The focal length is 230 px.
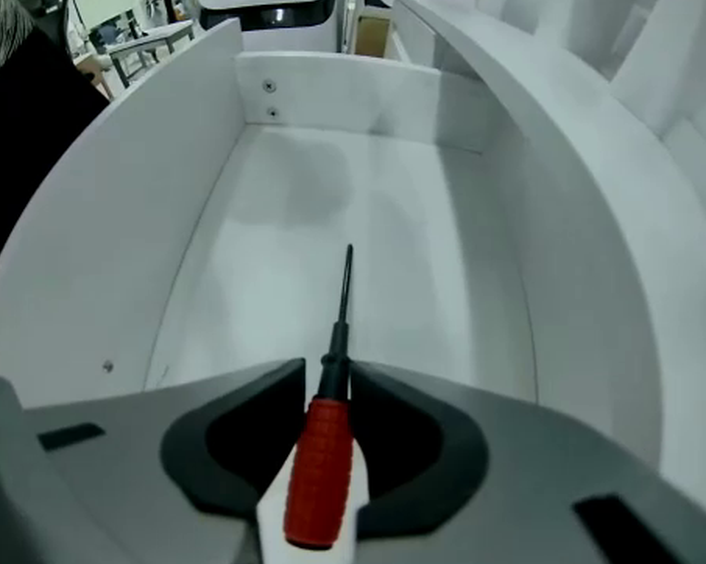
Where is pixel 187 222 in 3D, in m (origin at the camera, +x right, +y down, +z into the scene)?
(-0.135, -0.046, 0.160)

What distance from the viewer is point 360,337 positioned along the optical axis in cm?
16.4

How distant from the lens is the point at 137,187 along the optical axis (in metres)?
0.102

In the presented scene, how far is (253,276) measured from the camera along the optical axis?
6.53 inches

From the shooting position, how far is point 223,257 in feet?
0.548

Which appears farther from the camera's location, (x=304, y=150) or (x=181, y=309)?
(x=304, y=150)

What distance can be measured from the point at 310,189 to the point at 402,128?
0.131m

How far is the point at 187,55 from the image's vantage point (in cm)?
9.8

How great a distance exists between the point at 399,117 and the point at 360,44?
0.541 metres

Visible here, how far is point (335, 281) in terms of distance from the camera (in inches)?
6.85

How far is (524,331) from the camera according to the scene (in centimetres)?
17.7

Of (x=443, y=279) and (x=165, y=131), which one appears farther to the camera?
(x=443, y=279)

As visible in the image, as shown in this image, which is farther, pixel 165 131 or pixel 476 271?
pixel 476 271

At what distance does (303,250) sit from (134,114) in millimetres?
147

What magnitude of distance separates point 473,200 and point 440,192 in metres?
0.036

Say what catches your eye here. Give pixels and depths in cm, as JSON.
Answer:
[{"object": "open white drawer", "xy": [204, 211], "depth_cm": 17.8}, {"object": "screwdriver", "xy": [321, 463], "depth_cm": 9.1}]

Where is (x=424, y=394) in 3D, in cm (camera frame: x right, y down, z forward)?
(2.3, 3.7, 7.3)

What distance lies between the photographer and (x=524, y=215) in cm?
18.8
